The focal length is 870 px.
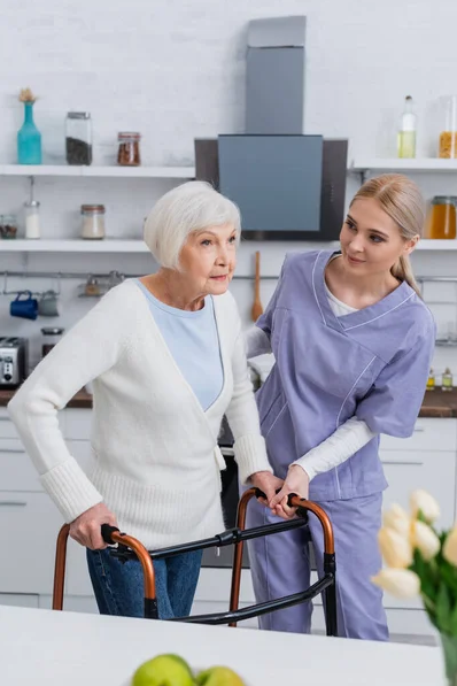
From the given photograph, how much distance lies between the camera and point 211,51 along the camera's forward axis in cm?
368

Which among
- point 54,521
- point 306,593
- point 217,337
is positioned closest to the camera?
point 306,593

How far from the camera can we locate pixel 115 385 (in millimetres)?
1664

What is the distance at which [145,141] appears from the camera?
3740 millimetres

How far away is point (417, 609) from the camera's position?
330 cm

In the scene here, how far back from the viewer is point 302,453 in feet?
6.60

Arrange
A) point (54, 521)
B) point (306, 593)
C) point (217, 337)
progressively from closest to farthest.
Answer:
point (306, 593) → point (217, 337) → point (54, 521)

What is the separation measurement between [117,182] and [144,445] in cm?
227

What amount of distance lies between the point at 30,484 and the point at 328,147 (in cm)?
175

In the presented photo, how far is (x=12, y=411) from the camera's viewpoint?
1595 mm

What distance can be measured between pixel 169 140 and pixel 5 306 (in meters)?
1.02

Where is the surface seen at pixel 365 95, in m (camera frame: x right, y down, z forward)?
(0.58, -1.04, 3.69)

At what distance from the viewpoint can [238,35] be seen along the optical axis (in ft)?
12.0

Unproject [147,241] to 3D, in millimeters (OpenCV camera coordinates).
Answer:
(-160, -199, 1726)

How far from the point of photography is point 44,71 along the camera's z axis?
146 inches

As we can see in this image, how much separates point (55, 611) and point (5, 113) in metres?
2.88

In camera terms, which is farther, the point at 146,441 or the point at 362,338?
the point at 362,338

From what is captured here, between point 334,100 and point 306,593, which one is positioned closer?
point 306,593

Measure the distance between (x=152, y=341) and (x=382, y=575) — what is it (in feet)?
3.13

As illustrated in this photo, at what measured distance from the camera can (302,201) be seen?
3468mm

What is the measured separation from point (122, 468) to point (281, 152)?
1.99 metres

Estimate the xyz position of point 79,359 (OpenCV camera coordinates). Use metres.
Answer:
(-0.27, 0.03, 1.57)

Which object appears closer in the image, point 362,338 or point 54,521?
point 362,338
